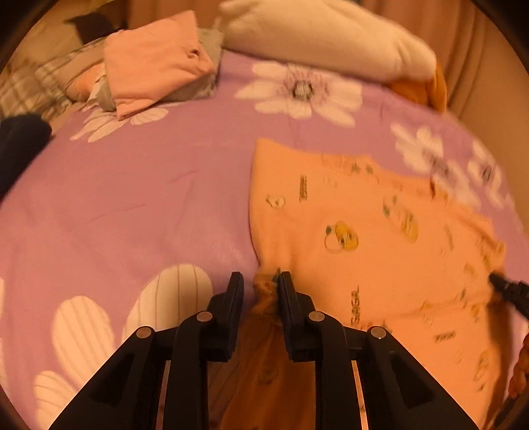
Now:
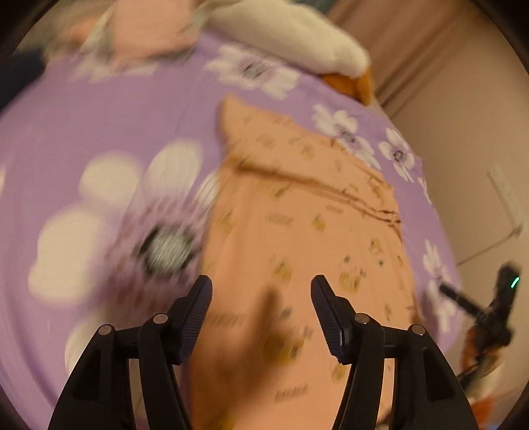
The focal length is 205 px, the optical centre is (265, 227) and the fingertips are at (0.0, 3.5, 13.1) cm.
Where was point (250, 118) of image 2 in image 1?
[304, 167]
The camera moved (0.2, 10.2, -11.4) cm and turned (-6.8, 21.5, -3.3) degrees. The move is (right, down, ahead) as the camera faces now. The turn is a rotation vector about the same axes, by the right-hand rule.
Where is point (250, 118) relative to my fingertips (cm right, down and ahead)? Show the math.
In image 1: (304, 167)
Lens distortion: too large to triangulate
Depth: about 28.0 cm
Right of the camera: about -2.3 cm
Down from the camera: about -16.7 cm
From the fingertips = (right, down, depth) - fingertips = (-2.3, -16.7, 28.0) - (0.0, 3.5, 13.1) = (-2.3, -20.2, 14.9) cm
Would the fingertips close on that exact spot? no
